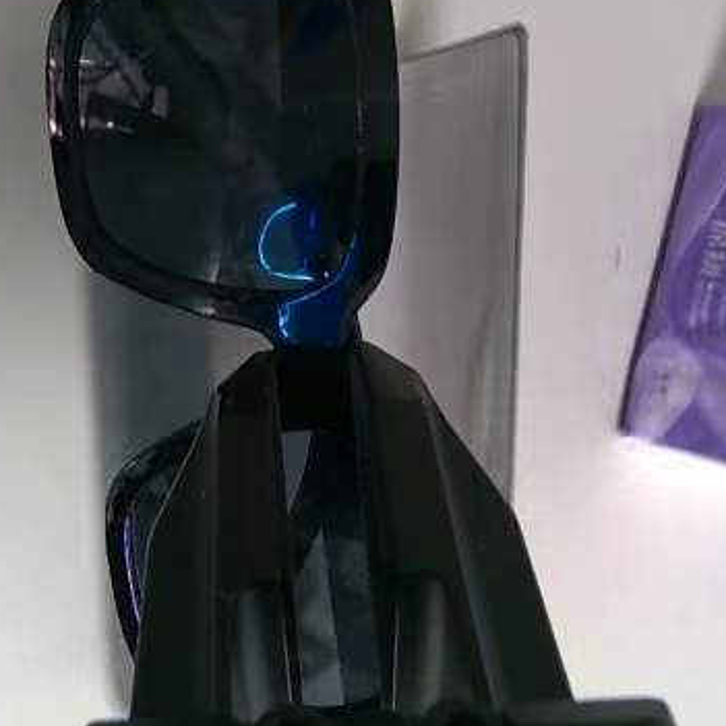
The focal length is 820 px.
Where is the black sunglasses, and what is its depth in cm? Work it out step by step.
Position in the image: (218, 102)
Opposite edges: (49, 115), (398, 99)
Size in the image = √((398 − 49)² + (115 − 99)²) = 349 px
Actual size ≈ 5.2 cm
Distance = focal length × actual size / size in the image = 820 × 5.2 / 349 = 12.2 cm
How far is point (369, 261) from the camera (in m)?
0.117
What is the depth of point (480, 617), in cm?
7.7
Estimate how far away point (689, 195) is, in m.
0.275
